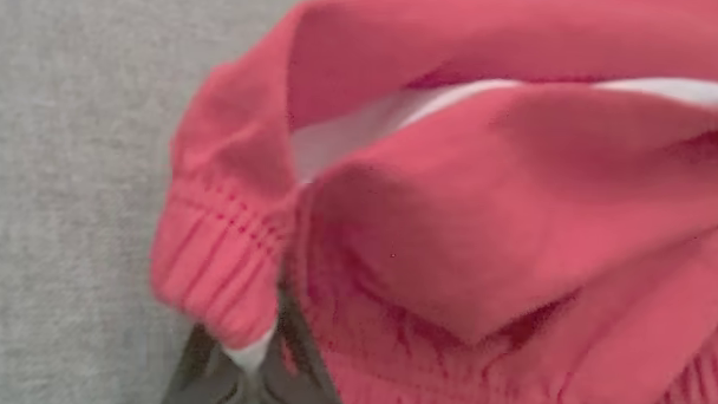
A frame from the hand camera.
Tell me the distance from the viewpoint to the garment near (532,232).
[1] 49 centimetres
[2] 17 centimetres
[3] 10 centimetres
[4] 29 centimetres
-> [3]
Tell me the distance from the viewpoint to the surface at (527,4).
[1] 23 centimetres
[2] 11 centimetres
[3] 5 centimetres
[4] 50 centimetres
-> [2]
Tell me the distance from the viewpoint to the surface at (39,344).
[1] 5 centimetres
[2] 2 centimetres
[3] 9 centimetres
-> [3]
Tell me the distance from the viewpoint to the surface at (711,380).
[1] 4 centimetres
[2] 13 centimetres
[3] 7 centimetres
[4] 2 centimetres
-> [2]
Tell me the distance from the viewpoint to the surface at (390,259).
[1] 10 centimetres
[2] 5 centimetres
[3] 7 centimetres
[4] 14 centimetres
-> [1]
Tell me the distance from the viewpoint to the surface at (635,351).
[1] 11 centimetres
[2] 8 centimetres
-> [1]
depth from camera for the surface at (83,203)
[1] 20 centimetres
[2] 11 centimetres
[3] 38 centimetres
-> [2]
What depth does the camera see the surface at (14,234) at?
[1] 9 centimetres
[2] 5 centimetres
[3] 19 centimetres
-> [1]
